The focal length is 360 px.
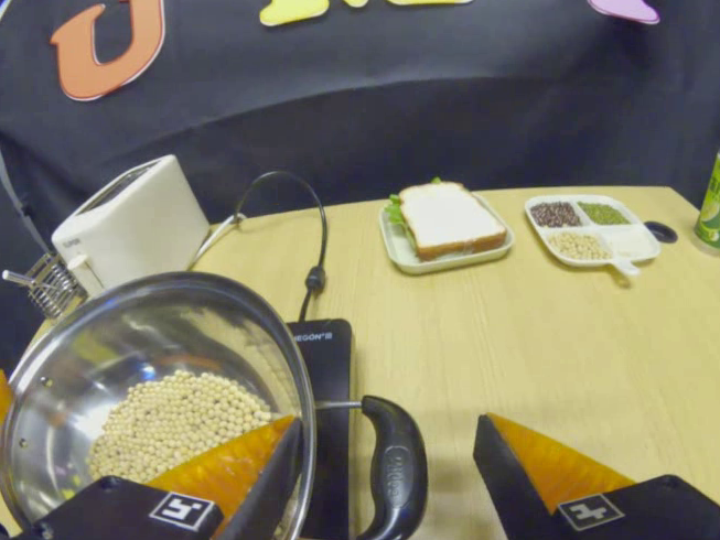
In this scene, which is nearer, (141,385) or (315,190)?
(141,385)

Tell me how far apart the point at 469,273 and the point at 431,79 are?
388mm

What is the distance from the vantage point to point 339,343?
25.3 centimetres

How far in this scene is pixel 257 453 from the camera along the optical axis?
11.0cm

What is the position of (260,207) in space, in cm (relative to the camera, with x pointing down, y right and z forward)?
(-13.2, -18.5, 63.4)

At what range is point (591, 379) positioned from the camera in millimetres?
240

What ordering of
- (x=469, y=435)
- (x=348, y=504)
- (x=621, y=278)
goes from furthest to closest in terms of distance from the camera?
1. (x=621, y=278)
2. (x=469, y=435)
3. (x=348, y=504)

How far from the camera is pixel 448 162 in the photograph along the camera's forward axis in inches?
23.84

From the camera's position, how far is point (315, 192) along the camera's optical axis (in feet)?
2.116

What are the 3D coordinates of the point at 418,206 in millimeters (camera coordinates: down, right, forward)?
(-92, 73, 439)

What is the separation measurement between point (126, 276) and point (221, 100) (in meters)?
0.372

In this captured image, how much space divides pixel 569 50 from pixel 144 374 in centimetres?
78.7

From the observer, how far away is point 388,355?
0.311 metres

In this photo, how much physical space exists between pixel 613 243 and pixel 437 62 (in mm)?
420

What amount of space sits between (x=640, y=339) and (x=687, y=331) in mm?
69

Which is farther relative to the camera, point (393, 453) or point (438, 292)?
point (438, 292)

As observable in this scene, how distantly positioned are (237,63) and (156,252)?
38.1cm

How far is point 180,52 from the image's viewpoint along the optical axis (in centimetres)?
44.2

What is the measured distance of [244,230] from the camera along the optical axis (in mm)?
549

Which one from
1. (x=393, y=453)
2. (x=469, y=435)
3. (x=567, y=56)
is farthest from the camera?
(x=567, y=56)

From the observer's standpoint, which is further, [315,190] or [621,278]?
[315,190]

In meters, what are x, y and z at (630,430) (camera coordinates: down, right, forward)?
(0.141, 0.211, 0.191)

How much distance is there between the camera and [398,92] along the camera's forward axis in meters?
0.524
